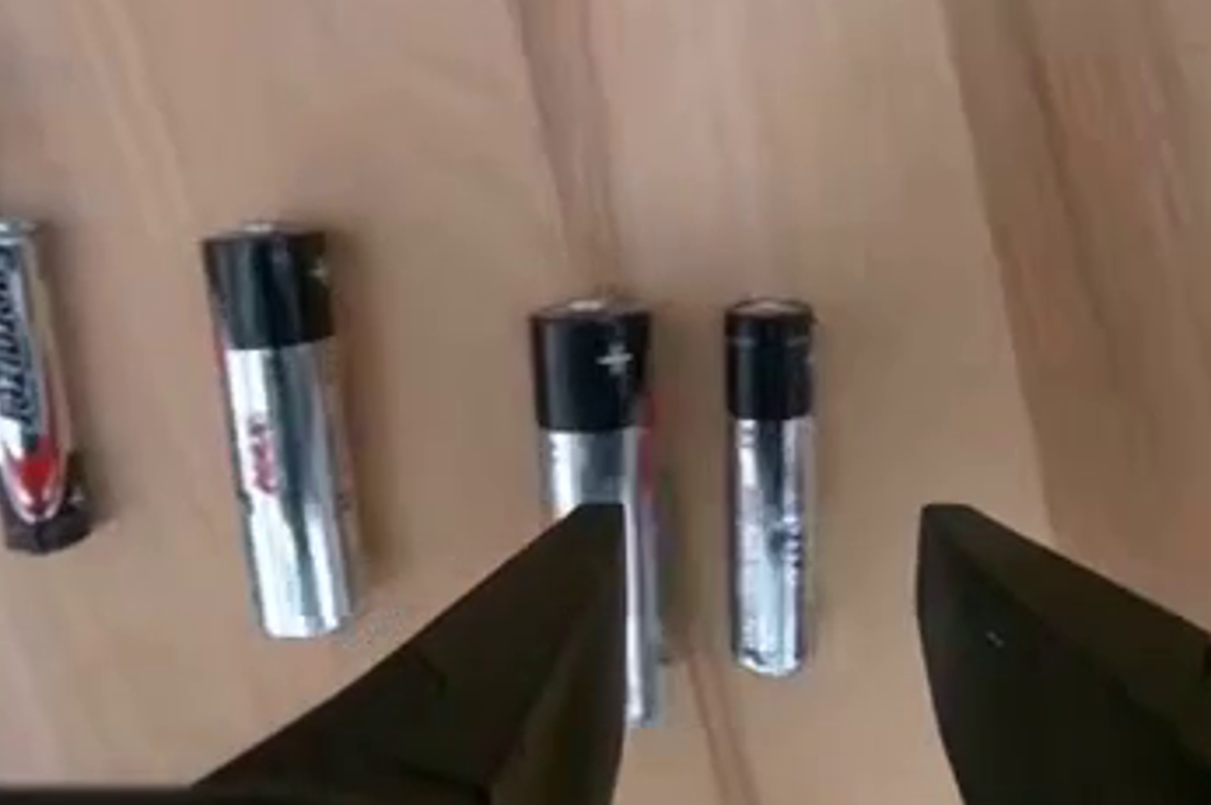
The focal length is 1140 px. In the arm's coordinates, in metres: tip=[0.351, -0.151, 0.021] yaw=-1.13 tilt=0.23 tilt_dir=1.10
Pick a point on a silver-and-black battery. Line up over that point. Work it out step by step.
Silver-and-black battery: pixel (768, 320)
Where the gripper would land: (804, 493)
Gap right in the image: about -0.005 m
Gap up in the image: about 0.021 m
Image right, in the arm's axes = (cos(yaw), sin(yaw)) = (cos(-1.13), sin(-1.13)) = (0.427, -0.904)
Image up, in the arm's axes = (-sin(yaw), cos(yaw)) = (0.904, 0.427)
Move = gap right * image right + gap up * image up = -0.005 * (0.427, -0.904) + 0.021 * (0.904, 0.427) = (0.017, 0.013) m
Target = tip + move = (0.351, -0.151) + (0.017, 0.013) = (0.368, -0.138) m
Length of the move = sqrt(0.017^2 + 0.013^2) = 0.021 m
Lined up before the move (within 0.02 m)? 0.021 >= 0.02, so no
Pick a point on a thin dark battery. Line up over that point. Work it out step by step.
Thin dark battery: pixel (22, 404)
Where the gripper would land: (804, 493)
Gap right in the image: about -0.099 m
Gap up in the image: about 0.009 m
Image right, in the arm's axes = (cos(yaw), sin(yaw)) = (cos(-1.13), sin(-1.13)) = (0.427, -0.904)
Image up, in the arm's axes = (-sin(yaw), cos(yaw)) = (0.904, 0.427)
Move = gap right * image right + gap up * image up = -0.099 * (0.427, -0.904) + 0.009 * (0.904, 0.427) = (-0.034, 0.093) m
Target = tip + move = (0.351, -0.151) + (-0.034, 0.093) = (0.317, -0.058) m
Length of the move = sqrt((-0.034)^2 + 0.093^2) = 0.099 m
Lined up before the move (within 0.02 m)? 0.099 >= 0.02, so no
